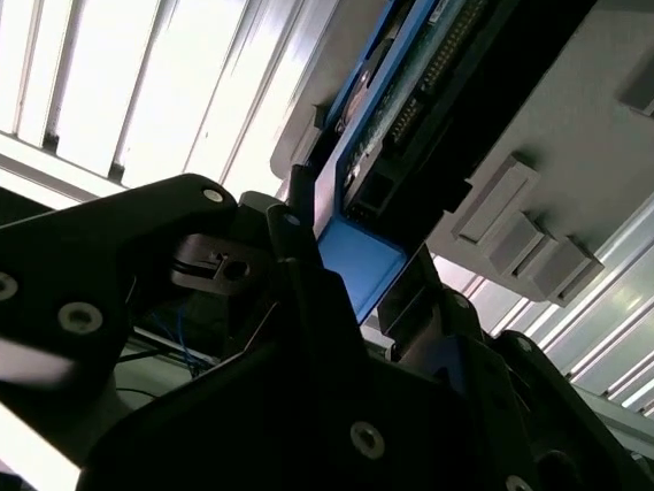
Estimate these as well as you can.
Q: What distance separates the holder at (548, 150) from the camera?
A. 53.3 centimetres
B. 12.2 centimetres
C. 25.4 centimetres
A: C
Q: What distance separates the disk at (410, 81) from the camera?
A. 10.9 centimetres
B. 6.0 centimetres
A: A
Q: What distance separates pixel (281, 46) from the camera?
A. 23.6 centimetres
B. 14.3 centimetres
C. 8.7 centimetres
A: A
